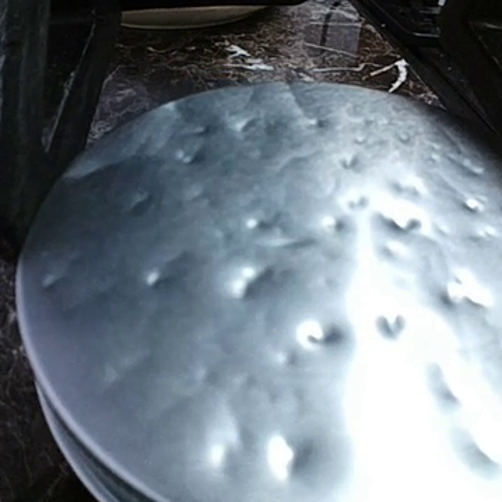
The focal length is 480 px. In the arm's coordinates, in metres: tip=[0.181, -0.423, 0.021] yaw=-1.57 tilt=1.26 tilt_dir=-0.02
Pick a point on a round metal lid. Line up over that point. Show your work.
Round metal lid: pixel (318, 316)
Where the gripper would land: (279, 475)
Gap right in the picture ≈ -0.001 m
Gap up in the picture ≈ -0.004 m
Picture right, in the arm's axes = (cos(yaw), sin(yaw)) = (cos(-1.57), sin(-1.57)) = (0.001, -1.000)
Picture up, in the arm's axes = (-sin(yaw), cos(yaw)) = (1.000, 0.001)
Move = gap right × picture right + gap up × picture up = -0.001 × (0.001, -1.000) + (-0.004) × (1.000, 0.001) = (-0.004, 0.001) m
New position = tip + move = (0.181, -0.423) + (-0.004, 0.001) = (0.177, -0.422) m
Length of the move = √((-0.004)² + 0.001²) = 0.004 m
Lined up to begin with (within 0.02 m)? 0.004 < 0.02, so yes
